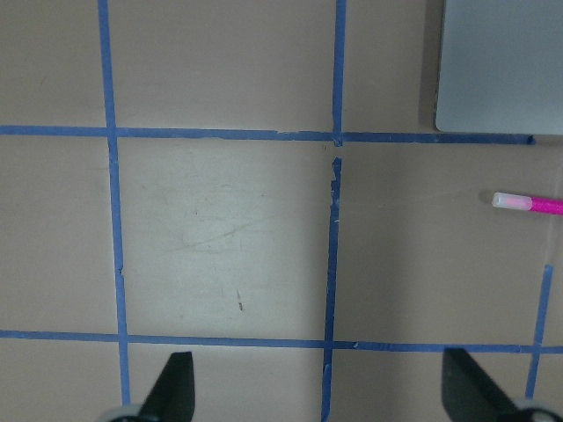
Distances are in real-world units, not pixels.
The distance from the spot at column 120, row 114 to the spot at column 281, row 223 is 205 mm.
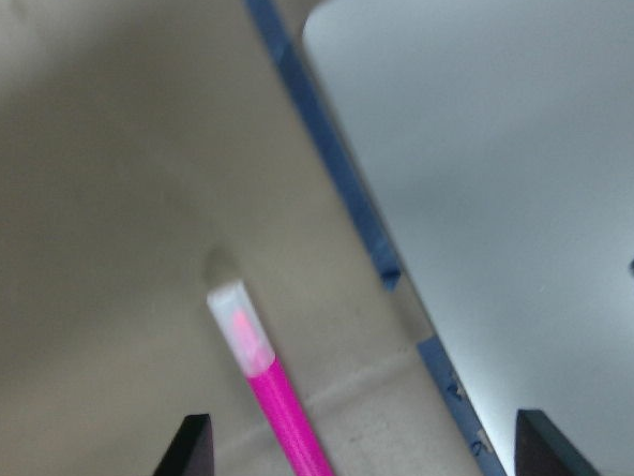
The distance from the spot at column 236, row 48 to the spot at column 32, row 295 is 125 mm.
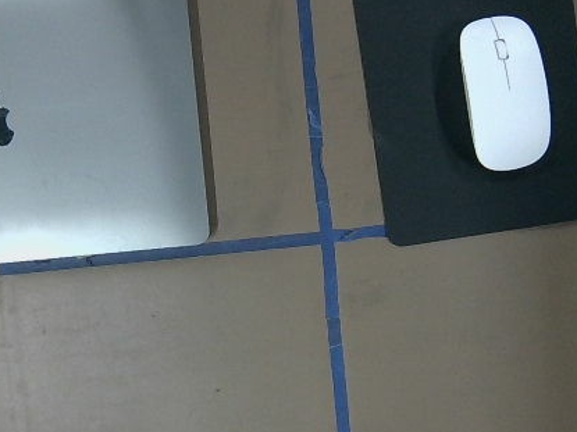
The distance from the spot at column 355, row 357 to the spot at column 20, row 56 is 332 mm.
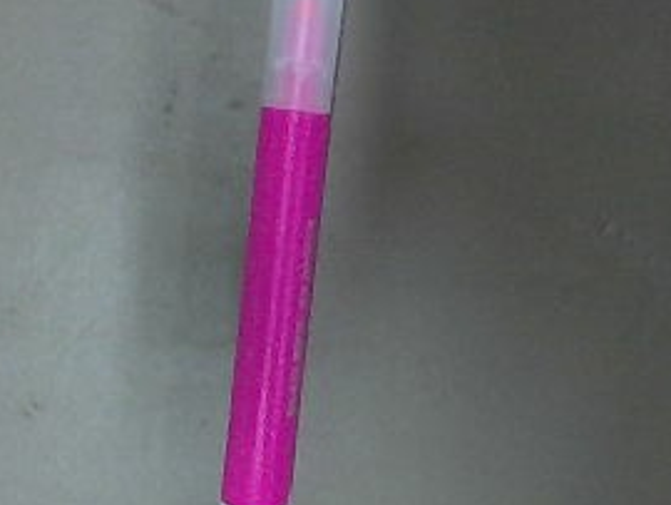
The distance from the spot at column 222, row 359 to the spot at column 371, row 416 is 39 mm.
